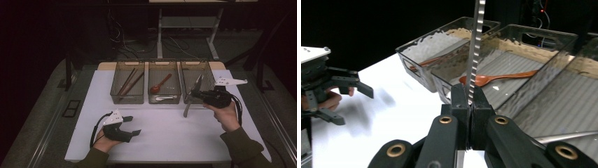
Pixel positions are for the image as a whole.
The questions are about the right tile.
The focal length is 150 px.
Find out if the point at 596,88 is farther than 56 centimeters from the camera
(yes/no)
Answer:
No.
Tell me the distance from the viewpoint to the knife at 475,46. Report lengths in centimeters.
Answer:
7.7 centimeters.
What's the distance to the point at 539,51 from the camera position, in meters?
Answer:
0.366 meters.
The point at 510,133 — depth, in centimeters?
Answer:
6.1 centimeters.
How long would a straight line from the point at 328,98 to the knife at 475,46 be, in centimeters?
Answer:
36.4 centimeters.
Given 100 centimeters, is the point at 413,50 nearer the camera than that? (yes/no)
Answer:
Yes.
